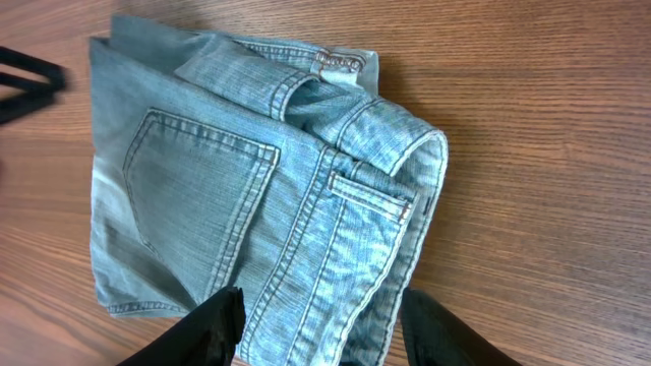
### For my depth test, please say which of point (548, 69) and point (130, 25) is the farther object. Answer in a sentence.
In terms of distance to the camera, between point (548, 69) and point (130, 25) the larger belongs to point (130, 25).

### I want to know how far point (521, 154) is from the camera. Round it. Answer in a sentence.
The distance between the lens and point (521, 154) is 19 cm.

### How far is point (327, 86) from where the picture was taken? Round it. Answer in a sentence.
From the lens, point (327, 86) is about 20 cm away.

